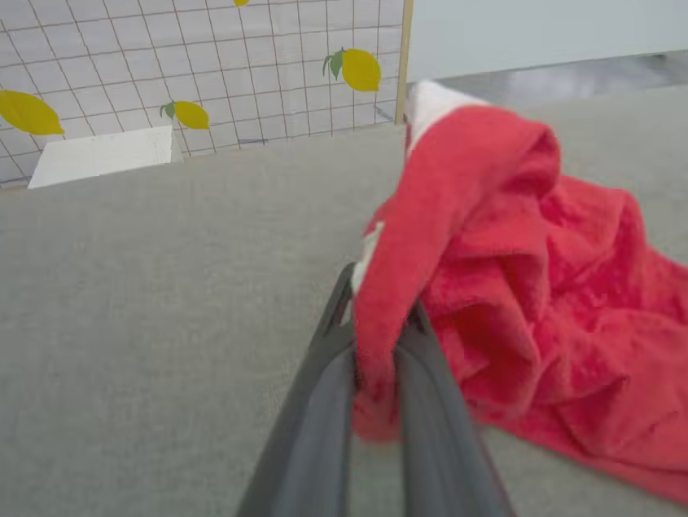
Quick one: depth of the surface at (671, 46)?
1: 55.1 centimetres 2: 26.1 centimetres 3: 12.4 centimetres 4: 116.2 centimetres
4: 116.2 centimetres
checking depth order, the surface at (209, 340) or the surface at (509, 59) nearer the camera?
1: the surface at (209, 340) 2: the surface at (509, 59)
1: the surface at (209, 340)
What distance is the surface at (148, 192) from the camera at?
1: 54.5 centimetres 2: 13.5 centimetres 3: 27.1 centimetres
3: 27.1 centimetres
From where this photo was taken, how far away is the surface at (235, 165)?
1: 29.4 centimetres 2: 14.4 centimetres
1: 29.4 centimetres
How much is the distance from the surface at (671, 46) to the surface at (148, 192)?
1: 159.2 centimetres 2: 227.8 centimetres 3: 111.3 centimetres 4: 77.8 centimetres
1: 159.2 centimetres
When you look at this photo, can you tell me which of the two, the surface at (247, 456) or the surface at (116, 245), is positioned farther away from the camera that took it?
1: the surface at (247, 456) 2: the surface at (116, 245)
2: the surface at (116, 245)
